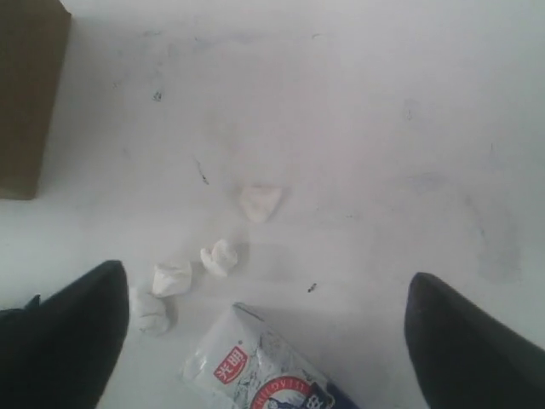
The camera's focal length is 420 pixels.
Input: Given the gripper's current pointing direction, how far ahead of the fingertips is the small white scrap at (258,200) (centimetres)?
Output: 15.1
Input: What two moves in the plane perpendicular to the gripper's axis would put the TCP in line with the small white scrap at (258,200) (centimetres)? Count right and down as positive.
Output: (-0.6, 3.3)
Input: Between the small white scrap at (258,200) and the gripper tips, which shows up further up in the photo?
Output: the small white scrap at (258,200)
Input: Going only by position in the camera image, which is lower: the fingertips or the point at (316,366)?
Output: the point at (316,366)
